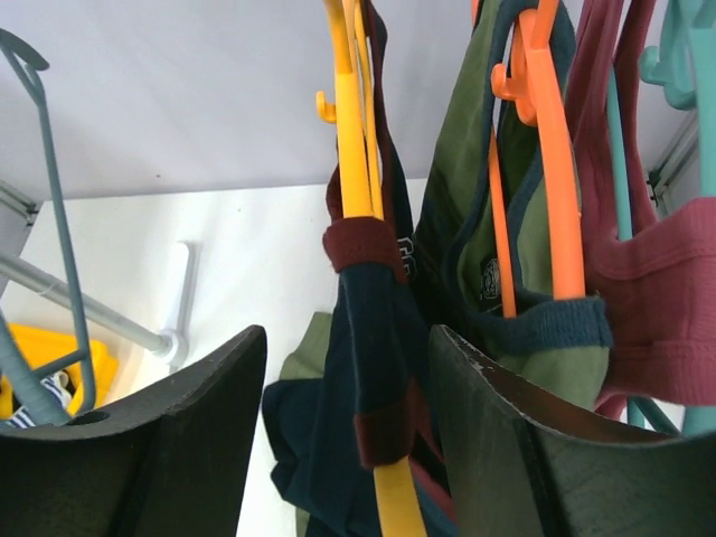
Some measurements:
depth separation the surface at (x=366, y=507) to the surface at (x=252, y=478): 106 mm
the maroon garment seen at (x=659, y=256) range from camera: 153 mm
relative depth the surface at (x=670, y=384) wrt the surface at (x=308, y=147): -577 mm
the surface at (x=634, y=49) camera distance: 232 mm
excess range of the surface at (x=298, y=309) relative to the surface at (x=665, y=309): 532 mm
